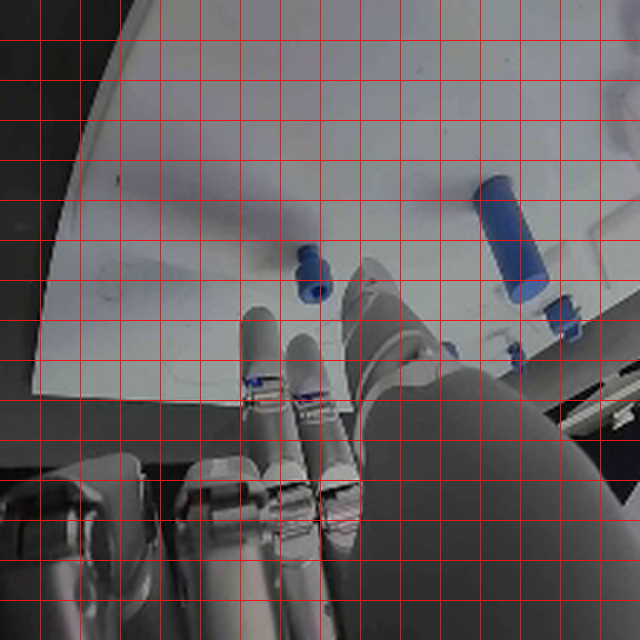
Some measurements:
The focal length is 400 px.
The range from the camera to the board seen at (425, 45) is 0.10m.
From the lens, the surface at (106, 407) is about 0.21m away.
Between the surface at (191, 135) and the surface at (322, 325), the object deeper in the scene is the surface at (322, 325).
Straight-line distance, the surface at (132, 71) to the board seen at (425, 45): 0.07m.
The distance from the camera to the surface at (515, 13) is 0.10m.
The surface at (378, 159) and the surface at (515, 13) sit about 0.06m from each other.
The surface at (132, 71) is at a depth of 0.09m.
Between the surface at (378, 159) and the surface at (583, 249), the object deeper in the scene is the surface at (583, 249).
